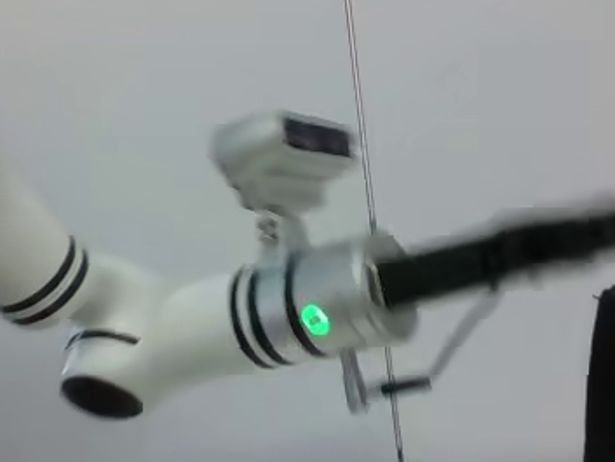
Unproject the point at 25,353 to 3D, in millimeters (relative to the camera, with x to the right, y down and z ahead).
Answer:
(-227, 98, 842)

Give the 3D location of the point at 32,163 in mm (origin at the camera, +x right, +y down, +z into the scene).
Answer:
(-219, -54, 832)

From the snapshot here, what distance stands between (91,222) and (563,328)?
383 millimetres

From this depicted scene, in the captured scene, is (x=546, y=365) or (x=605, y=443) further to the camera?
(x=546, y=365)

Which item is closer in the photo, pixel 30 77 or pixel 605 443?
pixel 605 443

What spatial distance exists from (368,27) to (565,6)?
5.91 inches

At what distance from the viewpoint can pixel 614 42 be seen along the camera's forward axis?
822mm

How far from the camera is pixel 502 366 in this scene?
2.765ft

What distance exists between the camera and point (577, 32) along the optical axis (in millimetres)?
822

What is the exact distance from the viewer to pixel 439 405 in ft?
2.772

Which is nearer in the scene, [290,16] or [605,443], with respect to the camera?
[605,443]

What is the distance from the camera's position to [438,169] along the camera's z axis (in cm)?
83.1

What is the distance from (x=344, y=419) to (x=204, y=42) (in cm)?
31.9

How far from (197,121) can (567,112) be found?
0.287 meters

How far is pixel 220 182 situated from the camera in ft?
2.730

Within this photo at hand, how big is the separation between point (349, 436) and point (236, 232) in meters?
0.187

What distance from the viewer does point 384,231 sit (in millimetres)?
834

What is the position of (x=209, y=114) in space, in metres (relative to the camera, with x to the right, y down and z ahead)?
(-0.077, -0.092, 0.828)

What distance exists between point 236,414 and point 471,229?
0.782 feet

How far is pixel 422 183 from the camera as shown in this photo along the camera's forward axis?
2.728 ft

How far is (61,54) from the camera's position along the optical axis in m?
0.825
